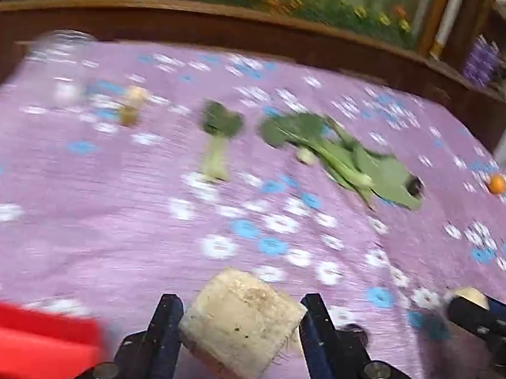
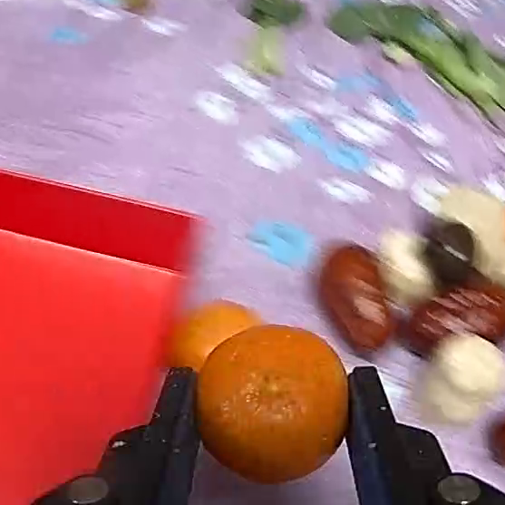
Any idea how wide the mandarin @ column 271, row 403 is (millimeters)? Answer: About 31 millimetres.
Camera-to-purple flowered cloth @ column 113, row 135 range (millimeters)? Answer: About 291 millimetres.
